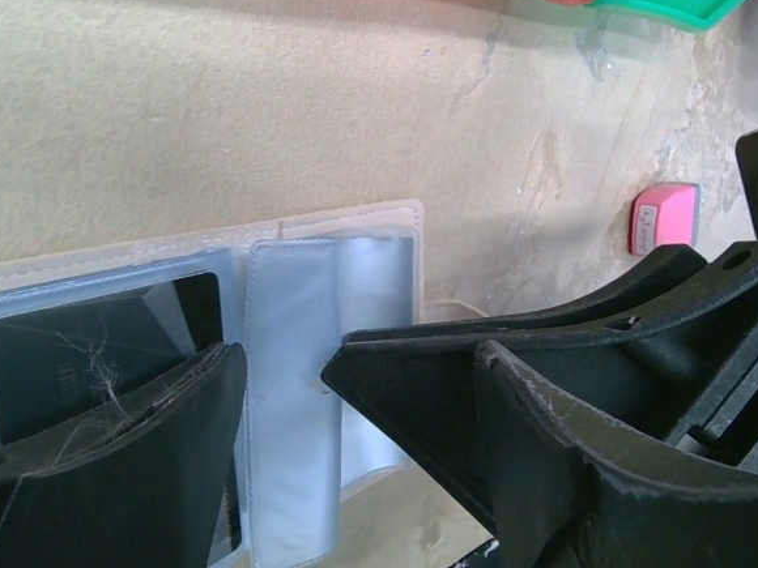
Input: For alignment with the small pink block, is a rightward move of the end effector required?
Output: Yes.
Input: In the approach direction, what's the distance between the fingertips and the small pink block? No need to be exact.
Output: The small pink block is 16 cm ahead.
